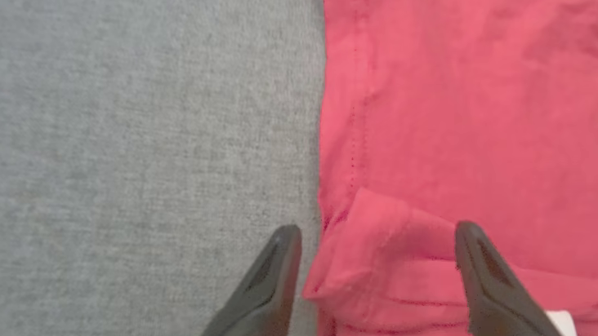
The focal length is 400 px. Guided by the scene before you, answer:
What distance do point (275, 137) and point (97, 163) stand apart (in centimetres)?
5.3

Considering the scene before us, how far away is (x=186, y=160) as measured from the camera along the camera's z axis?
0.132m

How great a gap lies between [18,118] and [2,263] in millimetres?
42

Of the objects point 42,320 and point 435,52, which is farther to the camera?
point 435,52

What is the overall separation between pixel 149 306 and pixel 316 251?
1.91 inches

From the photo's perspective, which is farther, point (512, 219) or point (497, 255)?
point (512, 219)

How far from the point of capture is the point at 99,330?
10.9cm

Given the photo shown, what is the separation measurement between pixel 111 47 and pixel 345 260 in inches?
4.14

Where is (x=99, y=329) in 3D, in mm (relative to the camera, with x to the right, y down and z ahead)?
(-51, 42, 110)

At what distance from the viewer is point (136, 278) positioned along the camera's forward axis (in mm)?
116

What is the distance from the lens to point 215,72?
149 millimetres

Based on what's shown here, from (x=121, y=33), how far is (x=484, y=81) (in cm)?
14.0

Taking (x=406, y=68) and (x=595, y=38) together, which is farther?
(x=595, y=38)

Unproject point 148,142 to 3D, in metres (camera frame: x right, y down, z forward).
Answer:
(-0.045, -0.008, 0.133)

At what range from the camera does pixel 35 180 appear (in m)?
0.123

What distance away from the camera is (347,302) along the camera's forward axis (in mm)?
103

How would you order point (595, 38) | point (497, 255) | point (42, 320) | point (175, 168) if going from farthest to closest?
point (595, 38) → point (175, 168) → point (42, 320) → point (497, 255)

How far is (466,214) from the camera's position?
0.443ft

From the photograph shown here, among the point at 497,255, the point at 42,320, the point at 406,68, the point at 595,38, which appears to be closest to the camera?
the point at 497,255

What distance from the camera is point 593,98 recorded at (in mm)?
177

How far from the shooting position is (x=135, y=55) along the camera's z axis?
146 millimetres

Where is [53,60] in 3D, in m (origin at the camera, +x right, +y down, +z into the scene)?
(-0.075, -0.033, 0.140)

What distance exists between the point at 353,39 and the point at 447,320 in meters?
0.107
